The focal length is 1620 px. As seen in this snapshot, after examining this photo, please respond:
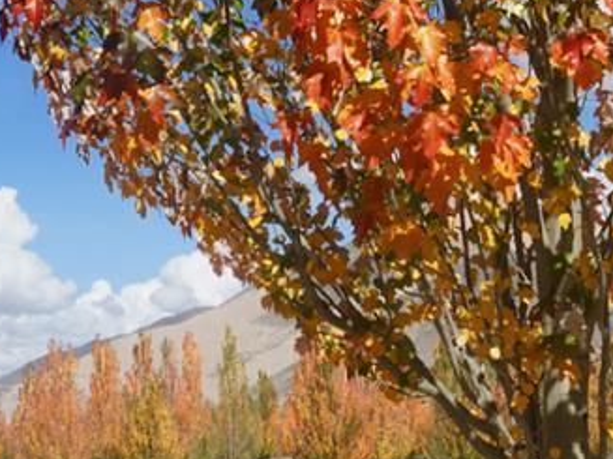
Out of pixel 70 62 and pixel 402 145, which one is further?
pixel 70 62

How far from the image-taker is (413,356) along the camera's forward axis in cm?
632

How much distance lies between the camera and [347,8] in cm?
484

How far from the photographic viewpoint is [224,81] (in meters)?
6.17

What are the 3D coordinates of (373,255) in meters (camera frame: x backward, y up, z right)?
(-6.29, -0.10, 0.26)

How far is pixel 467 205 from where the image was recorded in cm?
607

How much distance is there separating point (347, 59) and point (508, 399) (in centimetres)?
206

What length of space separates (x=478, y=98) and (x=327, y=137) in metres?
1.10

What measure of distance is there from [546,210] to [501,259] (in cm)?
42

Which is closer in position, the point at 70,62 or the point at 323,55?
the point at 323,55

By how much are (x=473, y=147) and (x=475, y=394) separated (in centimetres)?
161

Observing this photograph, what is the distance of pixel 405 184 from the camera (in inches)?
228

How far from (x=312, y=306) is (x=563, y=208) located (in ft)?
3.99

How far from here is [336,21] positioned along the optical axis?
188 inches

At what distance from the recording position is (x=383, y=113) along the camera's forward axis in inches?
190

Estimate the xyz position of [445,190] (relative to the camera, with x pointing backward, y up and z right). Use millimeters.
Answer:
(-4688, 114, 404)

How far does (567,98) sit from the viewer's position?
6.13m

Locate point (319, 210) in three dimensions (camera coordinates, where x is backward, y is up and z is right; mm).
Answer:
(-6224, 73, 51)

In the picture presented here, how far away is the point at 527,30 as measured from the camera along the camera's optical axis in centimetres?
591

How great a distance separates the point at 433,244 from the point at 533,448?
1.18 meters
